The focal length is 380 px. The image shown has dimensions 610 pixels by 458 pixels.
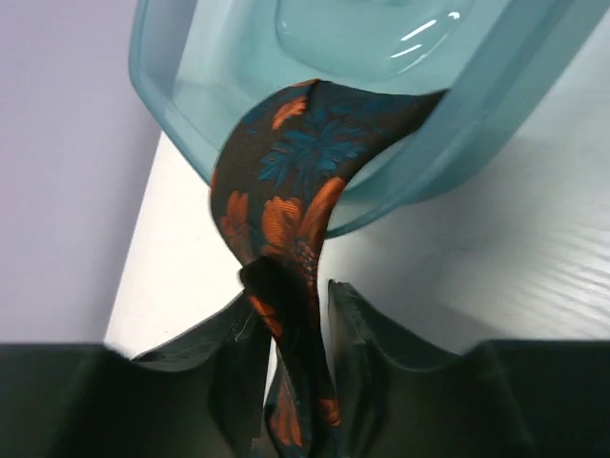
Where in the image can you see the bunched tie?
[286, 181]

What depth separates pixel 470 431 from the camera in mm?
33

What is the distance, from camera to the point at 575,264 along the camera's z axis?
12.5cm

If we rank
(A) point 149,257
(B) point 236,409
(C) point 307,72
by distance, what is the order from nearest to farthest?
(B) point 236,409, (C) point 307,72, (A) point 149,257

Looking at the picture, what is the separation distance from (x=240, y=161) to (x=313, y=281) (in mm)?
52

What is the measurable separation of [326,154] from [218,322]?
0.056 m

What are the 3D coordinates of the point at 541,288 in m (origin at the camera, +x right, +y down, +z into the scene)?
(0.085, 0.022, 0.132)

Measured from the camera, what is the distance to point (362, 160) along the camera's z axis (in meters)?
0.105

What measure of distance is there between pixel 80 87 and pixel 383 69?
0.403 metres

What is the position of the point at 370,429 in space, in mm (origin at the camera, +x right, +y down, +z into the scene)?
(11, 34, 62)

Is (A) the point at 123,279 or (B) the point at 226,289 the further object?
(A) the point at 123,279

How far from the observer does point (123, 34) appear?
0.453 meters

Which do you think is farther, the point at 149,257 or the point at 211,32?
the point at 149,257

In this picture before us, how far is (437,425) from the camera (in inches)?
1.61

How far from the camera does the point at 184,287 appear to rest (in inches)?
13.78

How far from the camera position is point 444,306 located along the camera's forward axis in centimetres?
15.8

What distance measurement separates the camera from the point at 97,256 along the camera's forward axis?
1.706 feet

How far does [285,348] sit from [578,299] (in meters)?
0.098
